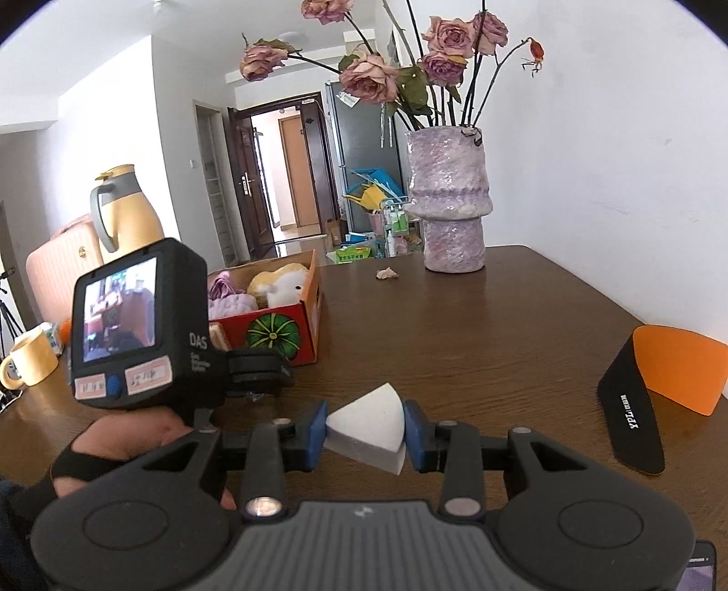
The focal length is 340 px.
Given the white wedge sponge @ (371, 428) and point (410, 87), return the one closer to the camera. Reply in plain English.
The white wedge sponge @ (371, 428), I think.
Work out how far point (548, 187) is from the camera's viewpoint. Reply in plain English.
Looks like 51.5 centimeters.
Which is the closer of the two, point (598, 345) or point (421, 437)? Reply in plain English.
Point (421, 437) is in front.
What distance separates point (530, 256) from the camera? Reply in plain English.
58.0 centimeters.
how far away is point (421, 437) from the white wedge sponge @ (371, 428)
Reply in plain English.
Somewhere around 3.2 centimeters.
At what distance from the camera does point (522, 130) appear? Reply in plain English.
Around 54.4 centimeters.
